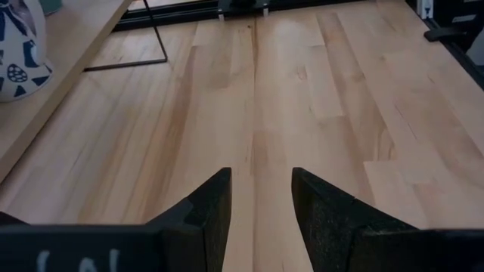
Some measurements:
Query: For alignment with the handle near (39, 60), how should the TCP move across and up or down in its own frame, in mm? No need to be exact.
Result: left 214mm and up 46mm
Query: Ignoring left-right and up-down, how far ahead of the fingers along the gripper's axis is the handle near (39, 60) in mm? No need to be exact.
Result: approximately 156mm
